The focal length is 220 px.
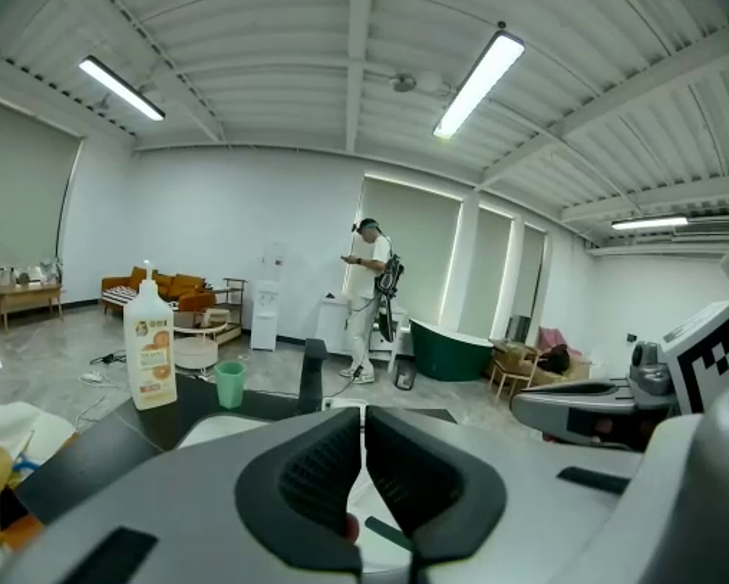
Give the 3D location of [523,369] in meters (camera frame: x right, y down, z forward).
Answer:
(2.029, 0.971, 2.331)

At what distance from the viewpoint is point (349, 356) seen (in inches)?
117.90

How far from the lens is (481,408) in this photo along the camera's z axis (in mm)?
2108

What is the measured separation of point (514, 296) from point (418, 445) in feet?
14.739

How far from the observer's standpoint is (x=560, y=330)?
3670 millimetres

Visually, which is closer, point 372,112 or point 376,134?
point 372,112

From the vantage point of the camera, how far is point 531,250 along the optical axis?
11.820 feet

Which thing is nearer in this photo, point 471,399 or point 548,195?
point 471,399

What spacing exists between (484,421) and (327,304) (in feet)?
7.162

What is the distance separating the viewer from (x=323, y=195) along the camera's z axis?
3058 mm

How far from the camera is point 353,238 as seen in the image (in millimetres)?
3221

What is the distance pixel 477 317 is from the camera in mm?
3526

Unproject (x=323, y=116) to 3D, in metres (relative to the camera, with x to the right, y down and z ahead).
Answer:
(-0.520, -2.274, 2.388)

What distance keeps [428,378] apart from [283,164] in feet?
12.284

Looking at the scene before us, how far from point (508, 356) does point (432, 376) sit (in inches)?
44.17

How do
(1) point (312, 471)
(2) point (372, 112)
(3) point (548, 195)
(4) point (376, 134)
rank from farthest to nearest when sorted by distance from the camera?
(3) point (548, 195), (4) point (376, 134), (2) point (372, 112), (1) point (312, 471)

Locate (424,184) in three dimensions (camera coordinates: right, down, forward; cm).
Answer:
(94.6, -172.5, 324.4)

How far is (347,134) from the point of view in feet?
8.090

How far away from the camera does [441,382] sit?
8.787 ft

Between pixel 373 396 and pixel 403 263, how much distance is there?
2047 millimetres

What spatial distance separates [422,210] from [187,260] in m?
3.795

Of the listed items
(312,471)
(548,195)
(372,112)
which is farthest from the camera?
(548,195)

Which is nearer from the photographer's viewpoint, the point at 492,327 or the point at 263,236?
the point at 263,236
